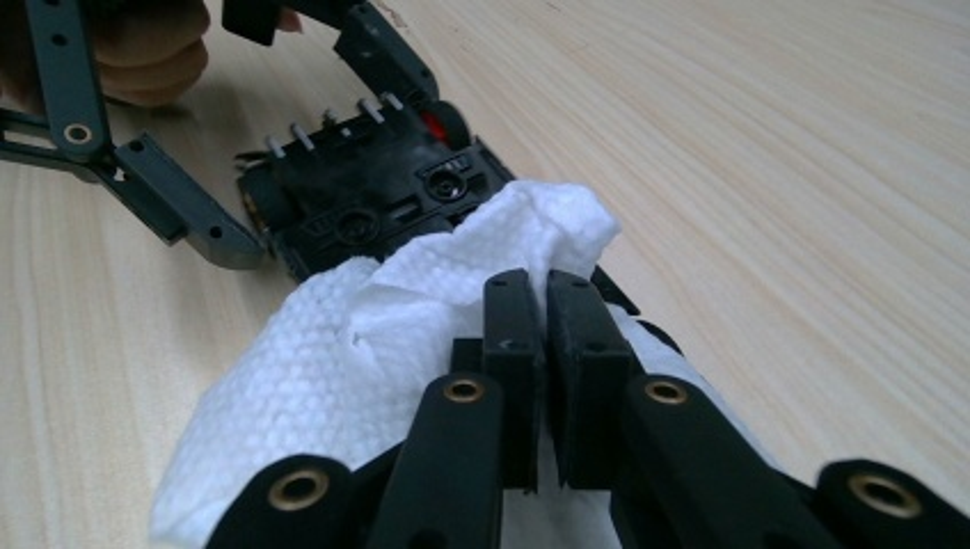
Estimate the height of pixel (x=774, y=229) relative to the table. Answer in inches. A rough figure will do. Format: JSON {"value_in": 0}
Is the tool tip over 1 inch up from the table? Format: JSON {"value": true}
